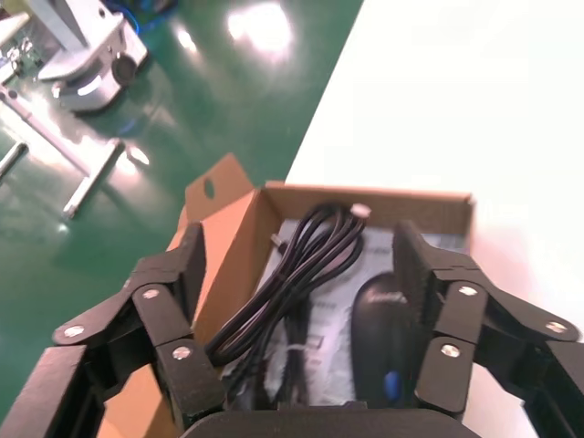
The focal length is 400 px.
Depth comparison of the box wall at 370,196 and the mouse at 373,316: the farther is the box wall.
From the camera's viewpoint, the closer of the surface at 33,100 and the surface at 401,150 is the surface at 401,150.
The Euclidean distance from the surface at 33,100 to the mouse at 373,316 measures 3.38 m.
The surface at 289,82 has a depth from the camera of 2.05 m.
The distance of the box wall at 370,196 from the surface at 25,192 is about 2.42 m.
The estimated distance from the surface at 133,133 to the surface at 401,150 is 2.09 m.
